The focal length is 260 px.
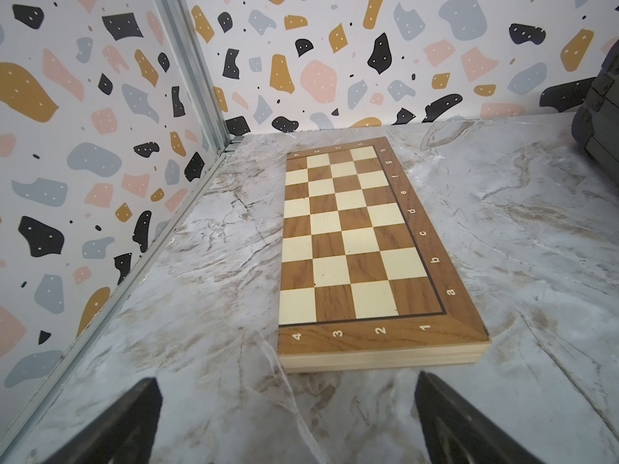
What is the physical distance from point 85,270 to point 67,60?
21.8 centimetres

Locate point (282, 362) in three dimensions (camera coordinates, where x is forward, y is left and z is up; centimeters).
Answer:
(16.0, 1.8, -7.7)

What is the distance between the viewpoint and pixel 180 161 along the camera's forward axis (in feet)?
1.372

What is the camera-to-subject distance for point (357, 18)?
14.24 inches

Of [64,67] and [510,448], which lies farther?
[64,67]

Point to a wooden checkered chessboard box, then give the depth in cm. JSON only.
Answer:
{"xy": [355, 241], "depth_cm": 21.4}

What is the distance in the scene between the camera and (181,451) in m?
0.150

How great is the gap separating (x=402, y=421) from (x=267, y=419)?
0.264ft

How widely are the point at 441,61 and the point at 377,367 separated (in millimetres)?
389

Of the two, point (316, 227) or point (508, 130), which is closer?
point (316, 227)

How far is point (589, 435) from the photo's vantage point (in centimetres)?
14.2

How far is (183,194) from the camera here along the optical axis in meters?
0.417

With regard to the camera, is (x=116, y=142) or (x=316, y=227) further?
(x=116, y=142)

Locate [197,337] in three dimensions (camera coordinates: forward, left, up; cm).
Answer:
(20.3, 9.2, -8.1)

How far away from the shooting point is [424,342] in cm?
15.4

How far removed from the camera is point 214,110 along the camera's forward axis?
0.462 m

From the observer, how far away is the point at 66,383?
0.189 meters

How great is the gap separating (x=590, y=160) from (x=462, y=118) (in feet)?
0.540
